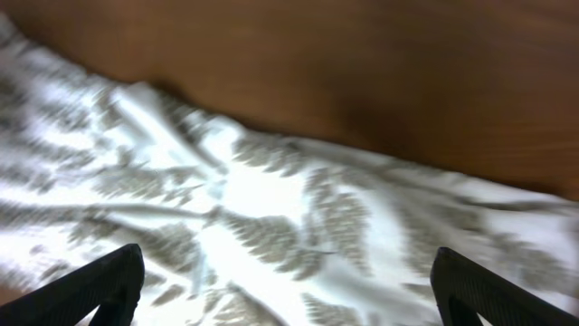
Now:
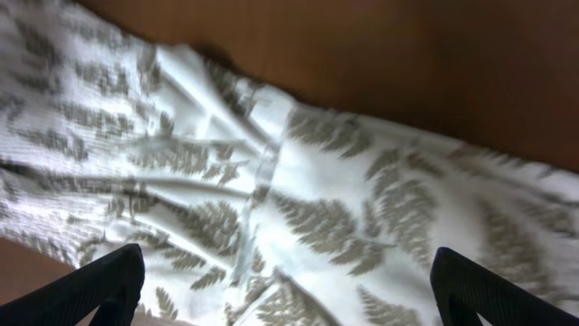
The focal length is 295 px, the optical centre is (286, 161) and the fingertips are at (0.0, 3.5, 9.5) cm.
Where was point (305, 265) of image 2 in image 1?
[254, 274]
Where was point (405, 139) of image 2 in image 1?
[340, 158]
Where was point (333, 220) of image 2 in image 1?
[277, 233]
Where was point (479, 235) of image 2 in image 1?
[403, 238]
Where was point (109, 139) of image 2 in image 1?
[71, 171]
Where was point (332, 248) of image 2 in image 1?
[278, 258]
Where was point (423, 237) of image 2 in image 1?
[358, 243]
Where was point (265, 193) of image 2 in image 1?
[216, 212]
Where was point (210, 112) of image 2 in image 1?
[164, 142]
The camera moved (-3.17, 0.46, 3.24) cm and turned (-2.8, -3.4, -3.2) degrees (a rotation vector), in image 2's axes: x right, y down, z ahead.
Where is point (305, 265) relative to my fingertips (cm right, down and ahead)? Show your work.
Match in image 1: (254, 274)
Lens distortion: small
Without the rotation = (254, 274) rotated by (2.8, 3.4, 3.2) degrees = (266, 256)
Shift in x = 266 - 305 = -39 px
Pixels from centre = 266 - 286 = -20 px
Depth = (focal length · move right - pixels from centre · move ahead) / shift = (295 · (-3.17) - (-20) · 3.24) / (-39) = (-935.15 - (-64.8)) / (-39) = -870.35 / (-39) = 22.3 cm
Right of the camera = (x - centre x) · depth / focal length = (305 - 286) · 22.3 / 295 = 1.4 cm
Down from the camera = (y - centre y) · depth / focal length = (265 - 161) · 22.3 / 295 = 7.9 cm
Offset = (right, down, depth) - fingertips = (1.4, 7.9, 22.3) - (0.0, 3.5, 9.5) = (1.4, 4.4, 12.8) cm
If I closed now, would that point be between the fingertips? no
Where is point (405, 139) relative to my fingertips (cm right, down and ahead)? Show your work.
Match in image 1: (340, 158)
Lens distortion: small
Without the rotation = (340, 158) rotated by (2.8, 3.4, 3.2) degrees = (359, 147)
Shift in x = 359 - 405 = -46 px
Pixels from centre = 359 - 286 = 73 px
Depth = (focal length · move right - pixels from centre · move ahead) / shift = (295 · (-3.17) - 73 · 3.24) / (-46) = (-935.15 - 236.52) / (-46) = -1171.67 / (-46) = 25.5 cm
Right of the camera = (x - centre x) · depth / focal length = (405 - 286) · 25.5 / 295 = 10.3 cm
Down from the camera = (y - centre y) · depth / focal length = (139 - 161) · 25.5 / 295 = -1.9 cm
Offset = (right, down, depth) - fingertips = (10.3, -1.9, 25.5) - (0.0, 3.5, 9.5) = (10.3, -5.4, 16.0) cm
If I closed now, would that point be between the fingertips? no
